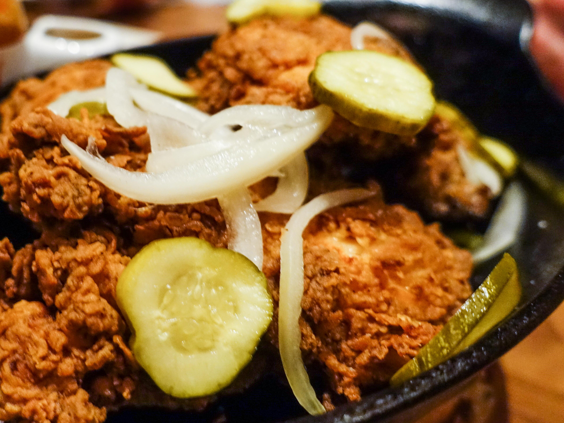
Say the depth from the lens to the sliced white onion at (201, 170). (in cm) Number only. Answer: 19.8
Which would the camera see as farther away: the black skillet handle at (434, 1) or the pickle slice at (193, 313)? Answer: black skillet handle
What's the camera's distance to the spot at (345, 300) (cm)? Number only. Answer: 19.5
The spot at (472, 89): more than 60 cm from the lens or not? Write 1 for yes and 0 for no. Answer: 0
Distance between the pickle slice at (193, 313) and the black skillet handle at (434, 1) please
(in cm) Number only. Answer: 21.6
